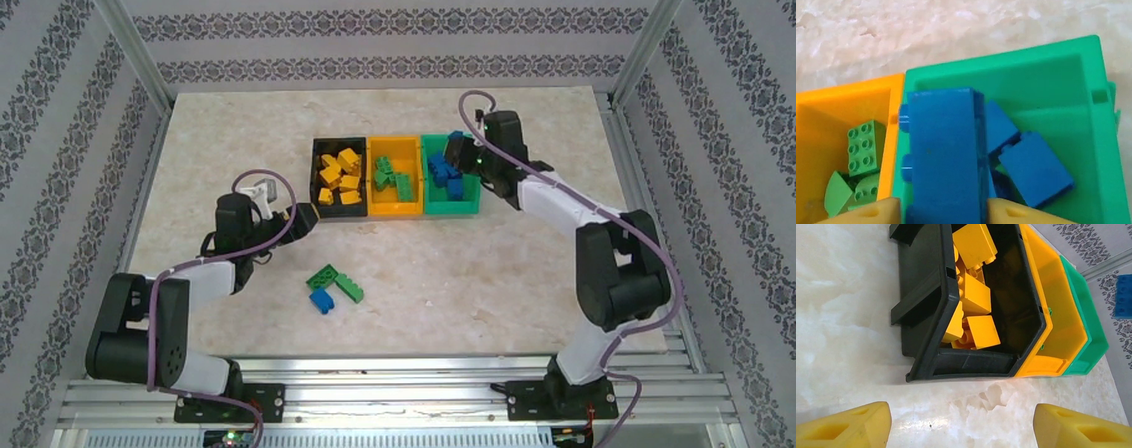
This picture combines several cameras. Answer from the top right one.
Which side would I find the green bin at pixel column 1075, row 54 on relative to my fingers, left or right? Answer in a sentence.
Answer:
To bring the tool in line with the green bin at pixel column 1075, row 54, nudge it right.
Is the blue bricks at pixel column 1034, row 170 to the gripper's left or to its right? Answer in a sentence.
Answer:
The side of the gripper that the blue bricks at pixel column 1034, row 170 is on is the right.
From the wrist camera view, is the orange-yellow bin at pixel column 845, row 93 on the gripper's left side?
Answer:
yes
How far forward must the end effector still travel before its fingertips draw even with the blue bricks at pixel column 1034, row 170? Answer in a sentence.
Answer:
Counting only the direction the gripper points, the blue bricks at pixel column 1034, row 170 is ahead of the jaw tips by 7.8 centimeters.
